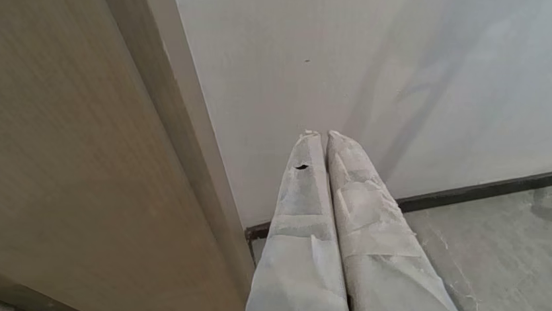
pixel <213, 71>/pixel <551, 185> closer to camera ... Pixel <213, 71>.
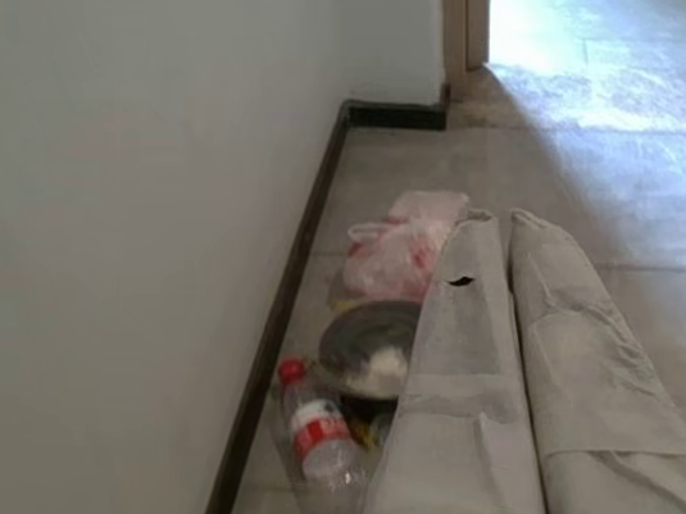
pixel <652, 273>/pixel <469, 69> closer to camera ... Pixel <652, 273>.
